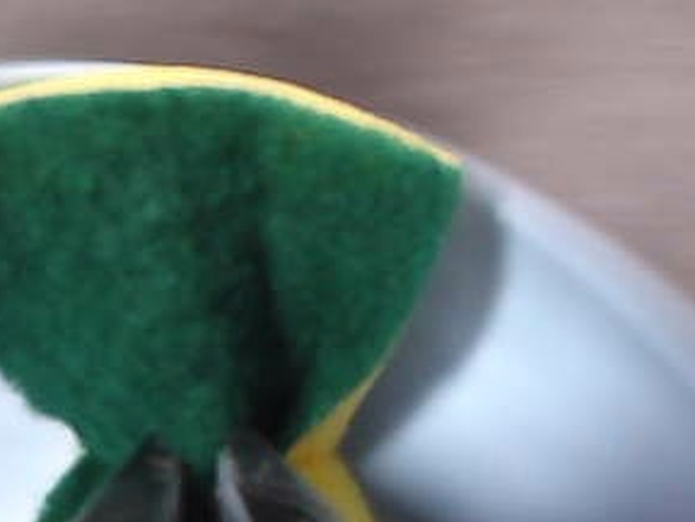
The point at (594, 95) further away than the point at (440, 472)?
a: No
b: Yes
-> b
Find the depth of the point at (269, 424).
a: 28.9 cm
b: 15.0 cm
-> b
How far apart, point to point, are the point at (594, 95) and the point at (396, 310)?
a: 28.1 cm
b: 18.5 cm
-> b
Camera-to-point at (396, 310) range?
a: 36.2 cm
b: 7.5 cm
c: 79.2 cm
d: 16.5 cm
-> d
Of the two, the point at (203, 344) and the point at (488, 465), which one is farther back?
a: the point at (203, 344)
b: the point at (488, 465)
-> b
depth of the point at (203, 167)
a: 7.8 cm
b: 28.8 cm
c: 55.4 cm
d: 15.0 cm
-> d
